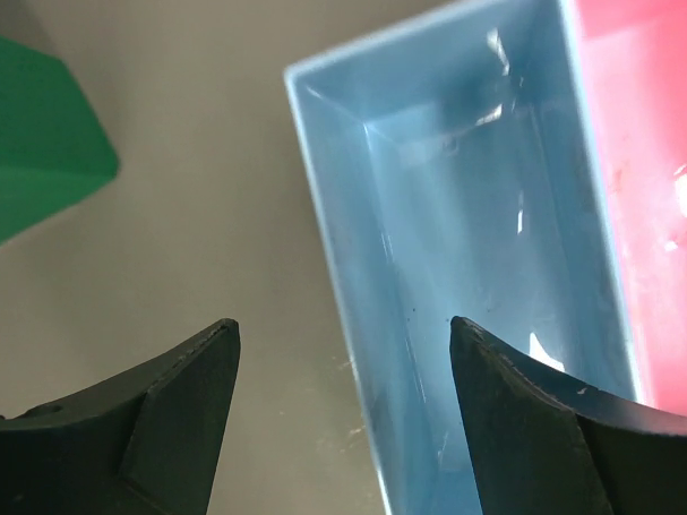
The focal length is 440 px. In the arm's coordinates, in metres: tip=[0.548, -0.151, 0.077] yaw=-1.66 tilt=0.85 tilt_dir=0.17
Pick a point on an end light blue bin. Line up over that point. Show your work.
End light blue bin: at (445, 138)
Where the gripper would land: (377, 307)
Gap right in the picture ≈ 0.030 m
Gap up in the picture ≈ 0.072 m
Picture right, in the arm's axes = (cos(yaw), sin(yaw)) = (cos(-1.66), sin(-1.66)) = (-0.089, -0.996)
Picture up, in the arm's axes = (-sin(yaw), cos(yaw)) = (0.996, -0.089)
Move = gap right · picture right + gap up · picture up = 0.030 · (-0.089, -0.996) + 0.072 · (0.996, -0.089) = (0.069, -0.036) m
Target = tip + move = (0.548, -0.151) + (0.069, -0.036) = (0.617, -0.187) m
Length of the move = √(0.069² + (-0.036)²) = 0.078 m
Lined up before moving (within 0.02 m)? 0.078 ≥ 0.02, so no
